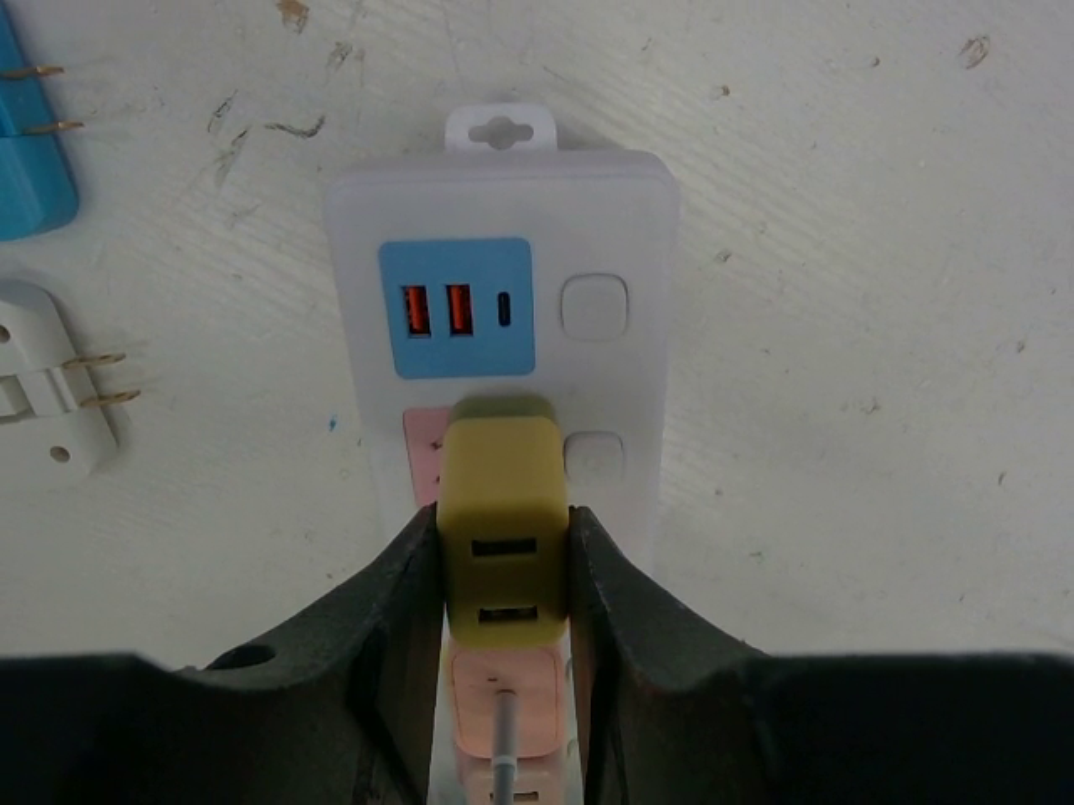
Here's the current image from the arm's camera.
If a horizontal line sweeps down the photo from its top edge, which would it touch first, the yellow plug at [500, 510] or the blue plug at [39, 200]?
The blue plug.

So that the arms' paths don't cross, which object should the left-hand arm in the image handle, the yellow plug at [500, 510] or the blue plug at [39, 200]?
The blue plug.

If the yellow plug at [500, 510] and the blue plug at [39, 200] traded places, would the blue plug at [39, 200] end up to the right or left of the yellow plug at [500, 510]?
Right.

